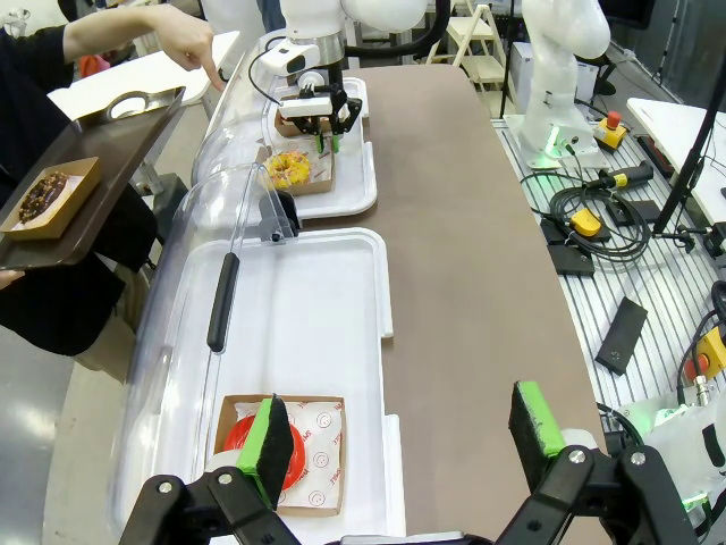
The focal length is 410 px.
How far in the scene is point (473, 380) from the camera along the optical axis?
471 millimetres

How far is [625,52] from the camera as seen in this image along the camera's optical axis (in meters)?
3.04

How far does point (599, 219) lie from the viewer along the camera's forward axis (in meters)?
0.73

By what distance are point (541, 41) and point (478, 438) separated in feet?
2.68

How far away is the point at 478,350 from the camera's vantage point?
1.618 feet

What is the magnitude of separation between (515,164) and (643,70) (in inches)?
135.68

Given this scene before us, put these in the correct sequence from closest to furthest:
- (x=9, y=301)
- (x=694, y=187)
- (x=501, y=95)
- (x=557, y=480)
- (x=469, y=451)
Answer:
1. (x=557, y=480)
2. (x=469, y=451)
3. (x=9, y=301)
4. (x=694, y=187)
5. (x=501, y=95)

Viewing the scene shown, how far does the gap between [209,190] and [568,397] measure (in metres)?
0.66

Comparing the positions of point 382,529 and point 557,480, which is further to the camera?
point 382,529

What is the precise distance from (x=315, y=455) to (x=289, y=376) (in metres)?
0.10

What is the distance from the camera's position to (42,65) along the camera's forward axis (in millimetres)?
455

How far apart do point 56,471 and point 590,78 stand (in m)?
3.32

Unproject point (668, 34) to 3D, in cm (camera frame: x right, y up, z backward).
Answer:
(257.7, 203.9, -230.1)

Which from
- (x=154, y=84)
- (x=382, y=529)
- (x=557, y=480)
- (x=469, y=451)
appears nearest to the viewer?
(x=557, y=480)

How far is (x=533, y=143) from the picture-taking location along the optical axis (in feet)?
3.02

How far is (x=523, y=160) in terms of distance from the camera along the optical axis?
36.58 inches

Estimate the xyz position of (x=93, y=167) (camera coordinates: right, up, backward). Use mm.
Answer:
(-323, 132, -410)

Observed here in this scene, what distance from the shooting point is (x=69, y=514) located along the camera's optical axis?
1.14m

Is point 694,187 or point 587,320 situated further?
point 694,187

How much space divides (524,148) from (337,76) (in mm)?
589

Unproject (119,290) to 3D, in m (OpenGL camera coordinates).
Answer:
(-0.478, -0.025, -0.716)

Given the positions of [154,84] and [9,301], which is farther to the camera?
[154,84]

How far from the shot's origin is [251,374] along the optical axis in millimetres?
494
